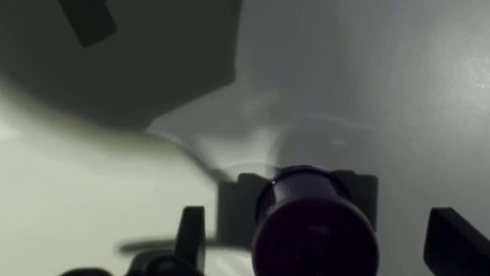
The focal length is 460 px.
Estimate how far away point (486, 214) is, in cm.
20.9
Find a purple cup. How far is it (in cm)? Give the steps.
Position in the image: (314, 242)
Opposite edges: (253, 241), (376, 241)
Span in the image = 376 - 253 = 123 px
True span ≈ 4.3 cm
Distance = focal length * true span / span in the image = 460 * 4.3 / 123 = 16.1 cm
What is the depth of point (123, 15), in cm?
20.5
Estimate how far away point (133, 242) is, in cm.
22.7
